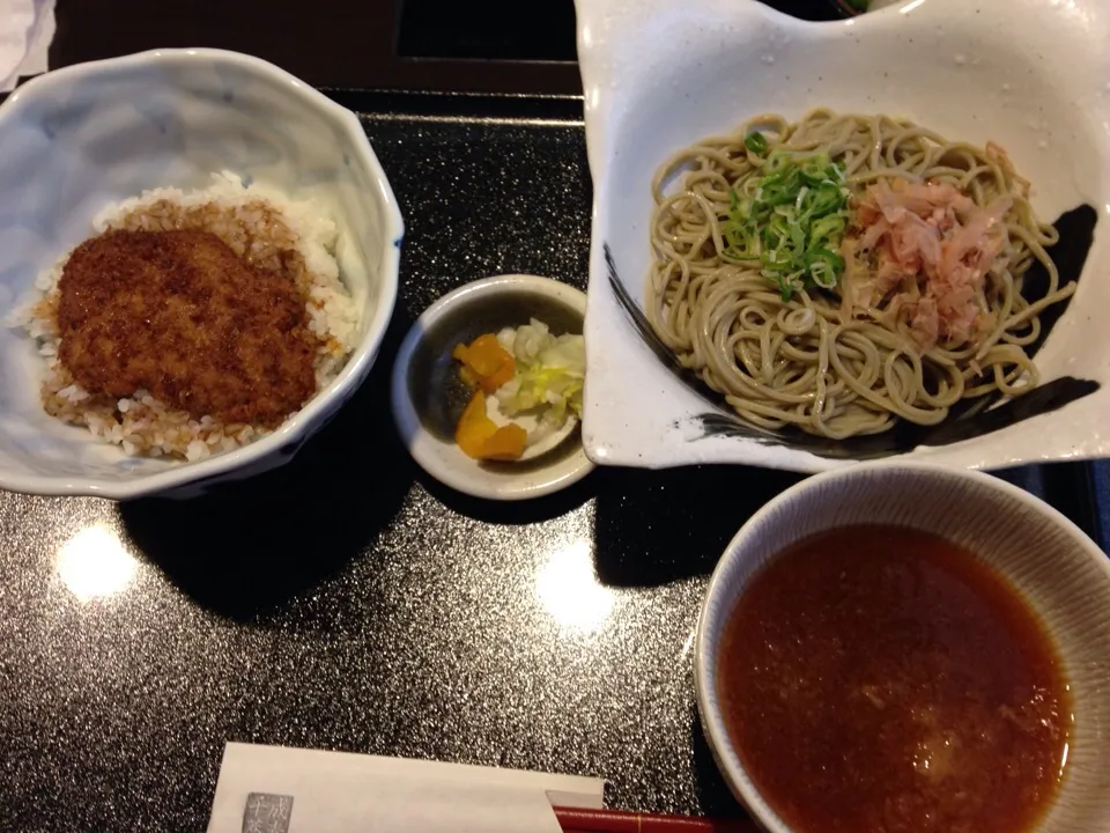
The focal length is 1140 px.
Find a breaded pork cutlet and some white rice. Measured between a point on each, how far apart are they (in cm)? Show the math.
Breaded pork cutlet: pixel (185, 327), depth ≈ 43.5 cm
White rice: pixel (248, 238), depth ≈ 46.2 cm
Difference across the image ≈ 4.2 cm
Depth difference = 46.2 − 43.5 = 2.7 cm
Straight-line distance = √(difference across the image² + depth difference²) = √(4.2² + 2.7²) = 5.0 cm
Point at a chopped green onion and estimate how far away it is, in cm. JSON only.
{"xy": [789, 220], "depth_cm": 47.3}
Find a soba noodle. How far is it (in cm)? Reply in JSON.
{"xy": [821, 325], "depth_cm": 46.5}
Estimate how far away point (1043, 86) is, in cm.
47.6
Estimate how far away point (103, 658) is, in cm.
44.2
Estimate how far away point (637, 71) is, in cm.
45.7
